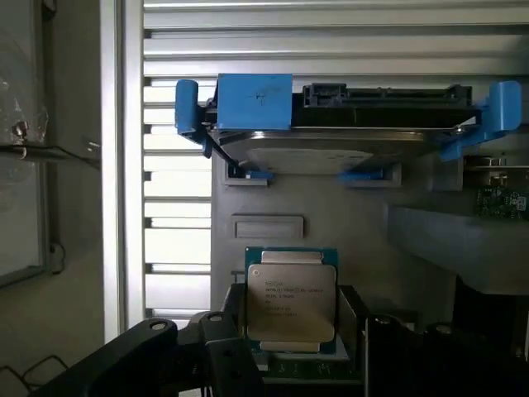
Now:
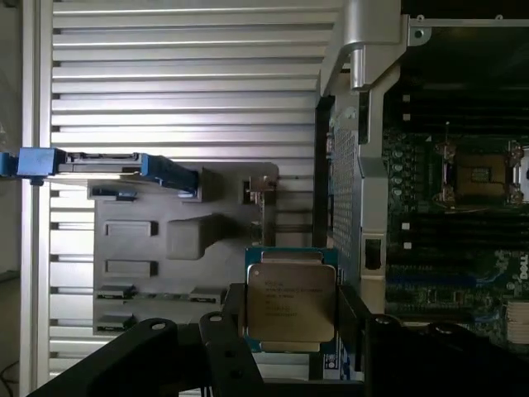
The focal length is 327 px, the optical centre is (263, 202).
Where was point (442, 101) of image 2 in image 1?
out of view
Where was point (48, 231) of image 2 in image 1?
[140, 231]
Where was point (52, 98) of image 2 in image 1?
[143, 37]
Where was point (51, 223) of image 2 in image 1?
[143, 219]
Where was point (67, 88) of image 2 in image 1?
[164, 21]
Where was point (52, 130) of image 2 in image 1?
[144, 84]
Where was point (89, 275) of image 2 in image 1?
[202, 293]
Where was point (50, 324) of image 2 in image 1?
hidden
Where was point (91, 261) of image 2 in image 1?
[204, 273]
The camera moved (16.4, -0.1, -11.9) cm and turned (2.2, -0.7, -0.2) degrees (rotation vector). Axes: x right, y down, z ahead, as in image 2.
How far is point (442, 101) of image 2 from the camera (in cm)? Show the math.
In image 1: out of view, so can't triangulate
Estimated depth ≈ 35.5 cm
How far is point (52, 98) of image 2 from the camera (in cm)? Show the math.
In image 1: (143, 37)
Lens distortion: small
With the camera's turn undone = (143, 37) rotated by (-2.2, 0.7, 0.2) degrees = (150, 53)
Shift in x = 150 − 52 = 98 px
Pixels from centre = 150 − 263 = -113 px
Depth = (focal length × move right − pixels from centre × move ahead) ÷ shift = (327 × 16.4 − (-113) × (-11.9)) ÷ 98 = (5362.8 − 1344.7) ÷ 98 = 4018.1 ÷ 98 = 41.0 cm
